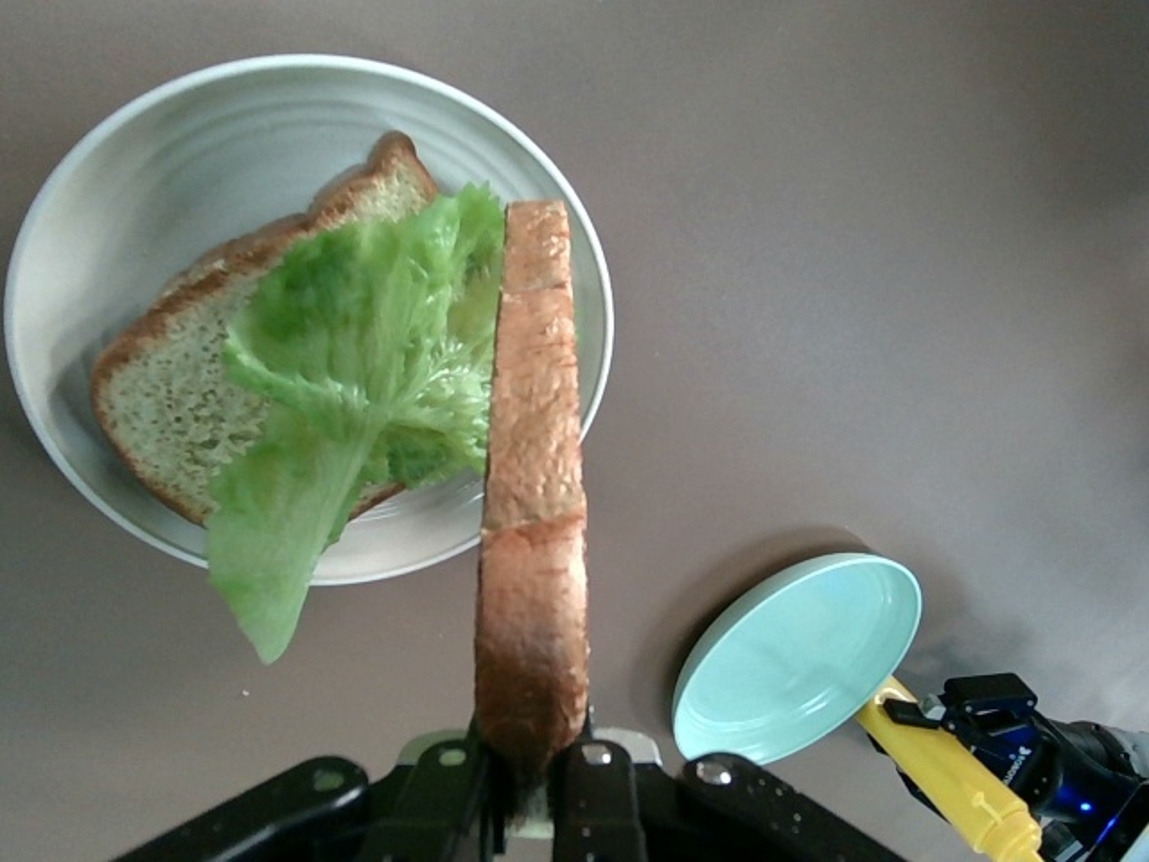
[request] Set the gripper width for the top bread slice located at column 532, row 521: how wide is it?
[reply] Approx. 1.7 cm
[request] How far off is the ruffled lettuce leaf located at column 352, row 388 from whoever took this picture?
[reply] Approx. 23.1 cm
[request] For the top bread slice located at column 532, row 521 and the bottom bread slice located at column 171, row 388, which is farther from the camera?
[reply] The bottom bread slice
